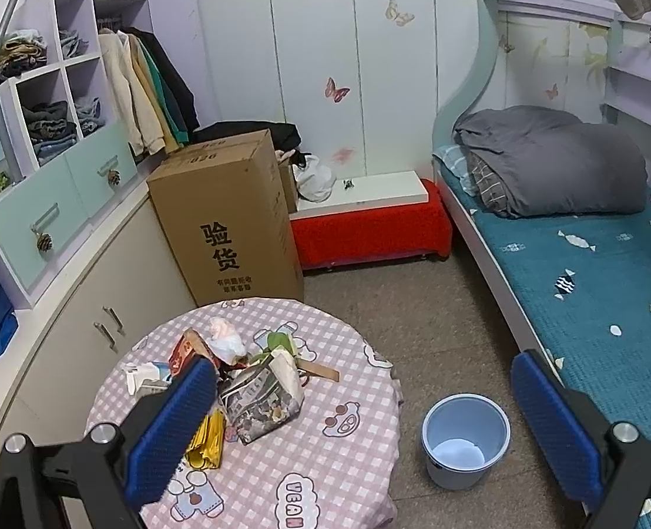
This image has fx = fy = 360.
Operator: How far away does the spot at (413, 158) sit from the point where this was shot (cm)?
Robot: 190cm
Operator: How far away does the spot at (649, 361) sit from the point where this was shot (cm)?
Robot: 67cm
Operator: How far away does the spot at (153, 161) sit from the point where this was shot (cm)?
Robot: 140cm
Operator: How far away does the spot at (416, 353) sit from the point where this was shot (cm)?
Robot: 143cm
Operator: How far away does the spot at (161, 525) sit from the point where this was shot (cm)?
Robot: 38cm
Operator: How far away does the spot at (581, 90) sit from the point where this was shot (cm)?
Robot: 155cm
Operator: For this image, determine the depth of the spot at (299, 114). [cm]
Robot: 176cm
